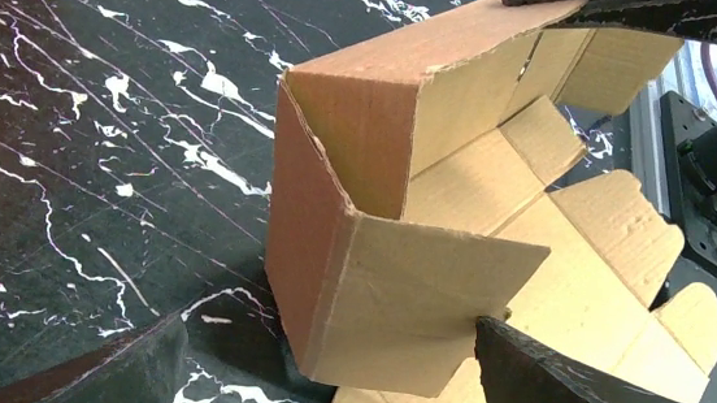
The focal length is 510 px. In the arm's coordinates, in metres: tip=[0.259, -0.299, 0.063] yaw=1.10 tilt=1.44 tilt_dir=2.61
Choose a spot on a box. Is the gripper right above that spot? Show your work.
Box: at (361, 274)
Spot straight below the gripper: (326, 331)
Gap right in the picture ≈ -0.001 m
Gap up in the picture ≈ 0.004 m
Picture right, in the arm's axes = (cos(yaw), sin(yaw)) = (cos(1.10), sin(1.10)) = (0.454, 0.891)
Picture up, in the arm's axes = (-sin(yaw), cos(yaw)) = (-0.891, 0.454)
Move = gap right × picture right + gap up × picture up = -0.001 × (0.454, 0.891) + 0.004 × (-0.891, 0.454) = (-0.004, 0.001) m
New position = tip + move = (0.259, -0.299) + (-0.004, 0.001) = (0.255, -0.298) m
Distance to move = √((-0.004)² + 0.001²) = 0.004 m
Lined up (within 0.02 m)? 0.004 < 0.02, so yes
